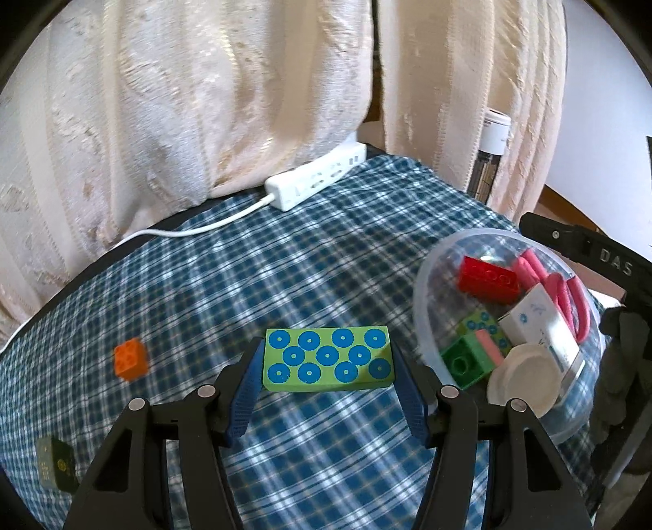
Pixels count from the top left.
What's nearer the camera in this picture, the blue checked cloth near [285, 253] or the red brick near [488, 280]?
red brick

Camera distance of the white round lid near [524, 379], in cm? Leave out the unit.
12.3

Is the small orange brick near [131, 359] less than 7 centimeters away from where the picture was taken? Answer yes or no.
no

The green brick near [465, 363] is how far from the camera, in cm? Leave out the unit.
14.3

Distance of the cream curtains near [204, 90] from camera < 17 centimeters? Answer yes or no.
no

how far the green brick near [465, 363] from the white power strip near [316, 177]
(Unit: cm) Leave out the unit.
29.6

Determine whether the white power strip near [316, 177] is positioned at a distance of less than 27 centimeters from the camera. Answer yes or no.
no

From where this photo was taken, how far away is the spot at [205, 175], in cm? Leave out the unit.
29.3

